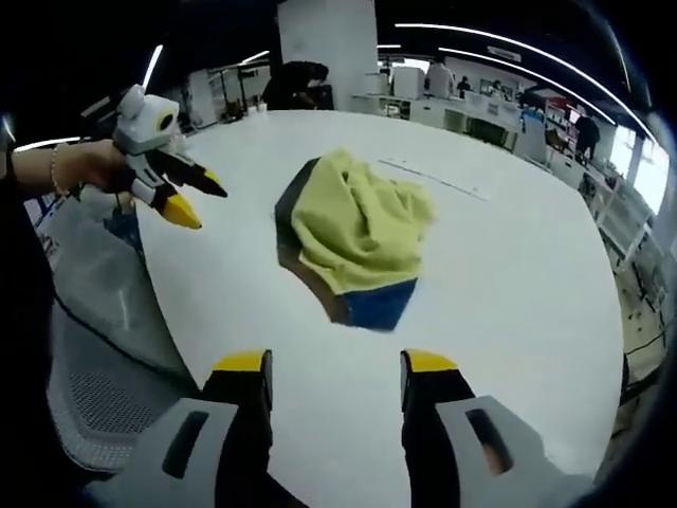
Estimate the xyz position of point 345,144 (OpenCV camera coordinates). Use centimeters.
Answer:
(3.4, -35.0, 65.5)

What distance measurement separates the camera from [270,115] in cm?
130.0

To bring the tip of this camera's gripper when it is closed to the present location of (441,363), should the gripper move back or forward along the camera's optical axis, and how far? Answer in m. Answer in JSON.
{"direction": "back", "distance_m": 0.045}

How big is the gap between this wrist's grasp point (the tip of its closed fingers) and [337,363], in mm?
91

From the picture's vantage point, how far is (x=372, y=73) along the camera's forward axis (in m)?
1.953

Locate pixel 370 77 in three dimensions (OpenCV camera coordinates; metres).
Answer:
(0.420, -2.063, 2.000)

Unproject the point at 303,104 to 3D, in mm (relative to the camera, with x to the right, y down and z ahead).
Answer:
(-356, -1685, 2098)

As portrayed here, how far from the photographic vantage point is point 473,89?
356.2 cm

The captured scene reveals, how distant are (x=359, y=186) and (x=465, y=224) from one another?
0.204 metres

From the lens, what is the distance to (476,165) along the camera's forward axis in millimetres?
541

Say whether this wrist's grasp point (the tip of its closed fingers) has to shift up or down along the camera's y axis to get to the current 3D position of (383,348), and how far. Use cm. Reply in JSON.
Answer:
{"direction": "down", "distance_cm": 4.0}

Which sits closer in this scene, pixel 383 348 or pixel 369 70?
pixel 383 348

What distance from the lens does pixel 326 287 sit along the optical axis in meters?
0.271

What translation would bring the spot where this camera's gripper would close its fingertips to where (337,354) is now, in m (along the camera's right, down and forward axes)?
(-0.008, 0.045, 0.082)

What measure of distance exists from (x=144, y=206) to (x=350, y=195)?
25.98 inches

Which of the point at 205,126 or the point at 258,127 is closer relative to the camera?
the point at 258,127

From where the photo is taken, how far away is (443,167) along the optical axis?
0.512 metres

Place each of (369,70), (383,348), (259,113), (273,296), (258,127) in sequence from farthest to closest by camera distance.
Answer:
(369,70) > (259,113) > (258,127) > (273,296) > (383,348)

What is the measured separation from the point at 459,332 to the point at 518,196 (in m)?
0.459

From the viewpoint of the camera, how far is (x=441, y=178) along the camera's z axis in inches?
18.41

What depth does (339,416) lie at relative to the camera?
0.163m

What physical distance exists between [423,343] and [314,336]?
0.379ft

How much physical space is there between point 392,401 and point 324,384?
2.64 inches

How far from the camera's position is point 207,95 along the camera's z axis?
12.992 feet

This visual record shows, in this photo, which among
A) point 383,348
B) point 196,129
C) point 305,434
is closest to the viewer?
point 305,434

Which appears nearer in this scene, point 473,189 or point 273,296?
point 273,296
